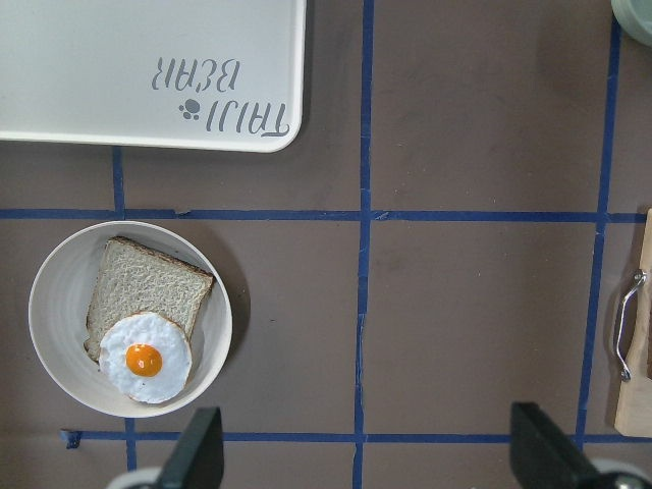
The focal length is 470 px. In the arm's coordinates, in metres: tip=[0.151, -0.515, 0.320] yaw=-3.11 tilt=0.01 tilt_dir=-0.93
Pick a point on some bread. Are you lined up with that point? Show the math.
Bread: at (141, 279)
Where the gripper would land: (343, 275)
Gap right in the image: about -0.198 m
Gap up in the image: about 0.003 m
Image right, in the arm's axes = (cos(yaw), sin(yaw)) = (cos(-3.11), sin(-3.11)) = (-1.000, -0.032)
Image up, in the arm's axes = (-sin(yaw), cos(yaw)) = (0.032, -1.000)
Move = gap right * image right + gap up * image up = -0.198 * (-1.000, -0.032) + 0.003 * (0.032, -1.000) = (0.198, 0.003) m
Target = tip + move = (0.151, -0.515) + (0.198, 0.003) = (0.349, -0.512) m
Distance to move = sqrt(0.198^2 + 0.003^2) = 0.198 m
Lined up (within 0.02 m)? 0.198 >= 0.02, so no
